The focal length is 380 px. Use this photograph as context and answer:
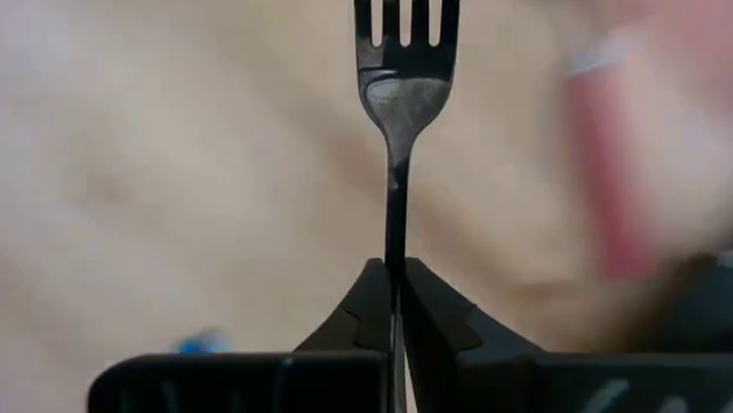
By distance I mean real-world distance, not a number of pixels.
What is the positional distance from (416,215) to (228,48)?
107 millimetres

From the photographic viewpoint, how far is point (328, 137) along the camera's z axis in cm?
16.3

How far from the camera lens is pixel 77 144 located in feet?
0.51

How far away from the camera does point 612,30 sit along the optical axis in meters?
0.17

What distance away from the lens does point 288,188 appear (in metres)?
0.16

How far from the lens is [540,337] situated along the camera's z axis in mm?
169

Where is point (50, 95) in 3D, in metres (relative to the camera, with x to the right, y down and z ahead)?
(-0.131, -0.046, 0.155)

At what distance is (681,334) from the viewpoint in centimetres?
17.1

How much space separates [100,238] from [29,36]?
8.8cm

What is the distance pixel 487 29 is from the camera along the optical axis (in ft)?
0.55

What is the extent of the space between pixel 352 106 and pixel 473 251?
8.2 cm

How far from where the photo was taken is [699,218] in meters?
0.17

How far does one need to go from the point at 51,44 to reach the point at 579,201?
23.6cm

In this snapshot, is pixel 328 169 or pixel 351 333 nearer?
pixel 351 333

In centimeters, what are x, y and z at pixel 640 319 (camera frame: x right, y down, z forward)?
(12.5, 5.1, 17.2)

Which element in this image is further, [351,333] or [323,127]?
[323,127]
